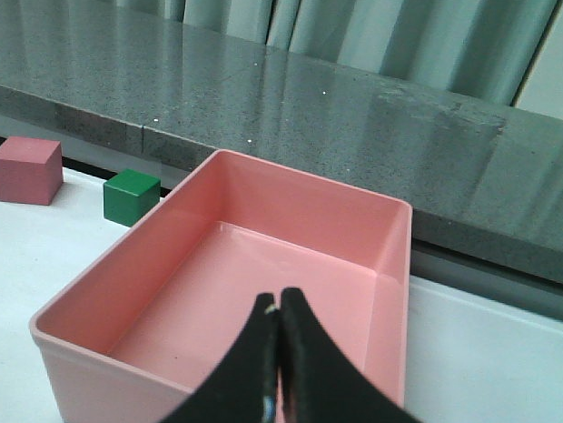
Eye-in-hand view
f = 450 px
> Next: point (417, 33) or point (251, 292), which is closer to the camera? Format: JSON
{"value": "point (251, 292)"}
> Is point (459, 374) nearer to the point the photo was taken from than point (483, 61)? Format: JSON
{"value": true}
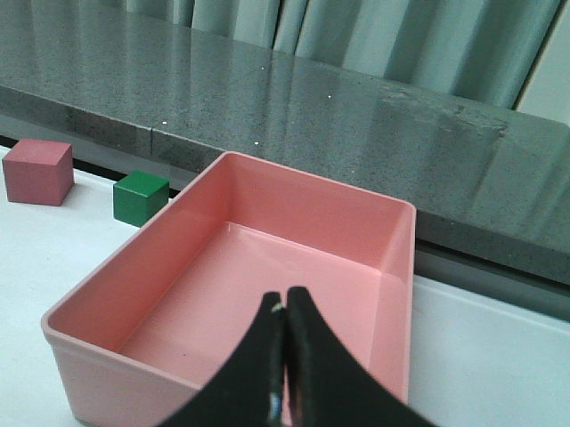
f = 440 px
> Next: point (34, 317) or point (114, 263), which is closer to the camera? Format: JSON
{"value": "point (114, 263)"}
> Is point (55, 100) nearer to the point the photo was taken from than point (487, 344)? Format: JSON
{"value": false}
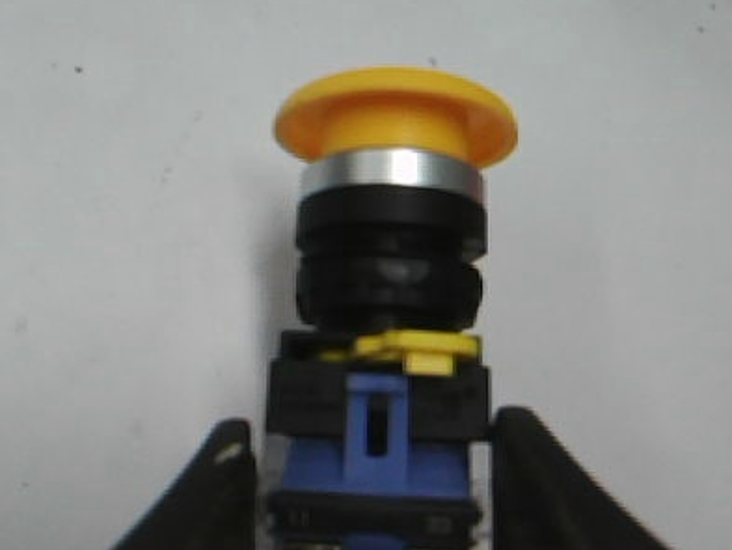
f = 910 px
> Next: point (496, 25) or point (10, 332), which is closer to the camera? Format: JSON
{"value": "point (10, 332)"}
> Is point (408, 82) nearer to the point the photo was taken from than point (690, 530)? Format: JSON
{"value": true}
